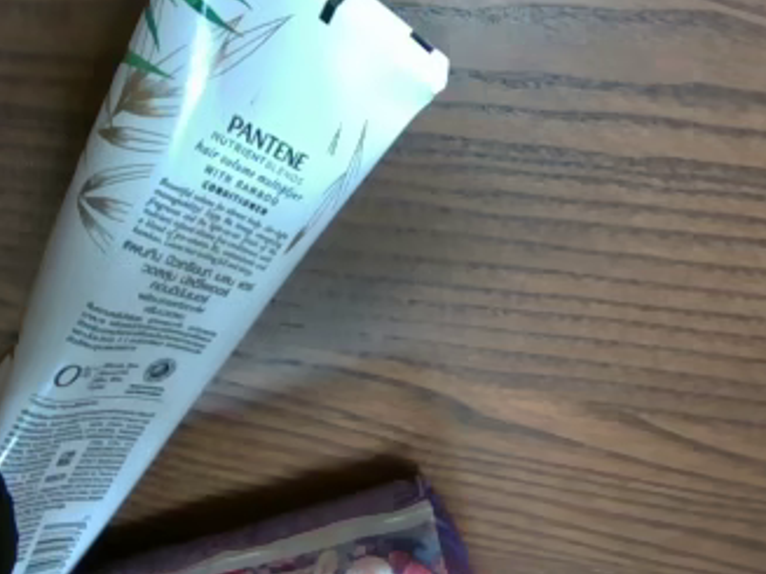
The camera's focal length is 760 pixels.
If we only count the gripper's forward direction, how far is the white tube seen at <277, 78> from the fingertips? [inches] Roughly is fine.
4 inches.

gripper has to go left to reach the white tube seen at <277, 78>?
Yes.

